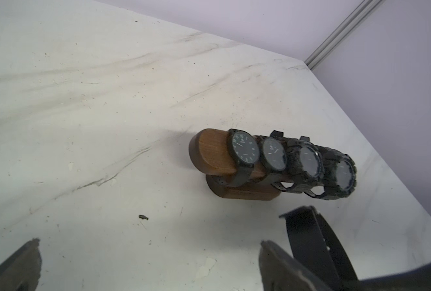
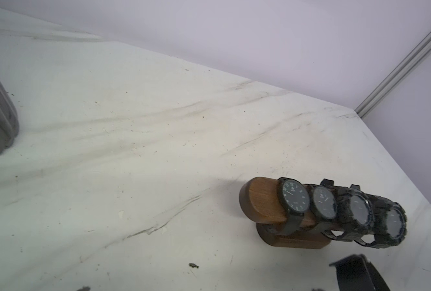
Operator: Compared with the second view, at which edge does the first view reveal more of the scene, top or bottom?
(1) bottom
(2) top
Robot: (1)
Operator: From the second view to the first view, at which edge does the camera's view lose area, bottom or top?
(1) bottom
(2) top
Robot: (2)
